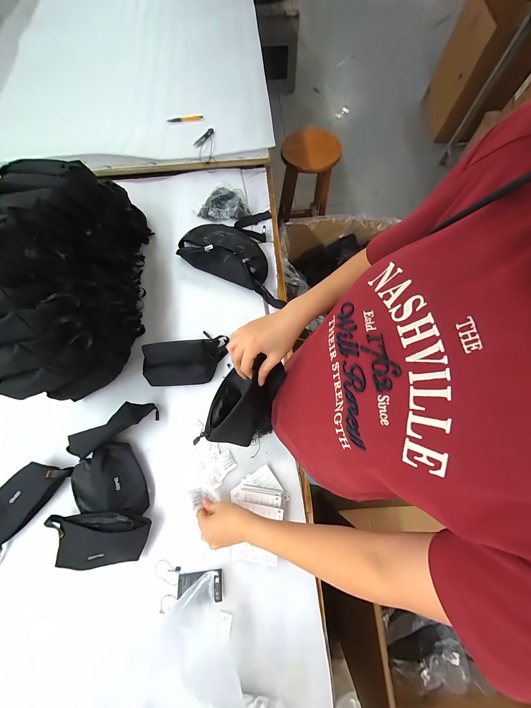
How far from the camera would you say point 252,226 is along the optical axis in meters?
0.757

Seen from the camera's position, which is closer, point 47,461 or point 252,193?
point 47,461

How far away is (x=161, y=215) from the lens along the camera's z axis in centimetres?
77.2

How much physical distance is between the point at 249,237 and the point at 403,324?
638 millimetres

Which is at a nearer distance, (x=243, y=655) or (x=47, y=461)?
(x=243, y=655)

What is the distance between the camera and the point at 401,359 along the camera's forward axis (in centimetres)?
20.5

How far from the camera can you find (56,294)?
439 mm

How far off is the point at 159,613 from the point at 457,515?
23.92 inches

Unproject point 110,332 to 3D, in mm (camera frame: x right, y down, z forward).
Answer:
(-357, -50, 547)

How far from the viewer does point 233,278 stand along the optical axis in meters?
0.684

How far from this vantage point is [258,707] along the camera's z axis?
419 millimetres

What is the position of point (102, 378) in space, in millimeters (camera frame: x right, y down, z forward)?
(-377, 56, 549)

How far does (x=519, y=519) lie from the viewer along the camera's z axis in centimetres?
14.0

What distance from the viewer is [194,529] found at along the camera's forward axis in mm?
531

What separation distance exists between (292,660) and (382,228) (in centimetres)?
131.9

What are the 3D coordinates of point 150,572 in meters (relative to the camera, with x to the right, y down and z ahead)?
(-0.241, 0.459, 0.500)

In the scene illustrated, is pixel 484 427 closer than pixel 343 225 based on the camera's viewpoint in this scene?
Yes

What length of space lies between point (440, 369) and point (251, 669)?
632 mm

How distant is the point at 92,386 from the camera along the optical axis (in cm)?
56.6

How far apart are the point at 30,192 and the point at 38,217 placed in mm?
66

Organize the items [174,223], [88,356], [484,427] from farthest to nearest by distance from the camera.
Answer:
[174,223] > [88,356] > [484,427]

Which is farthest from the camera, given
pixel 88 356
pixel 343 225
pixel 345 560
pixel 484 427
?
pixel 343 225

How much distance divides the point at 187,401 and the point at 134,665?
0.459m
